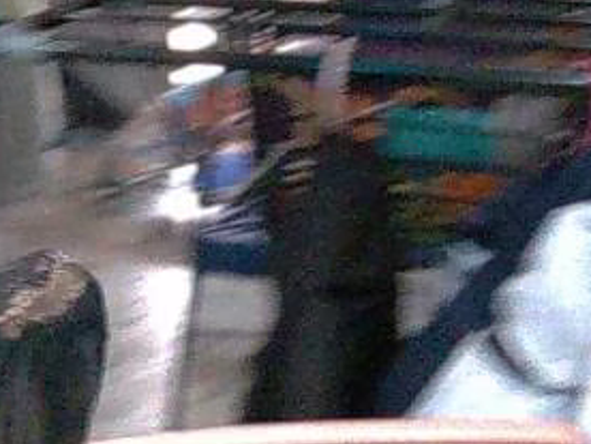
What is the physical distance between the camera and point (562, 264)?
0.55 metres

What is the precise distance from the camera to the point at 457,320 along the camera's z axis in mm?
628

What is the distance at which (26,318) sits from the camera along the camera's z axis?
0.256ft

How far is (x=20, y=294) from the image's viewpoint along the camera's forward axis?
8.4cm

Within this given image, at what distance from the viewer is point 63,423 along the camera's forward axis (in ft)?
0.28
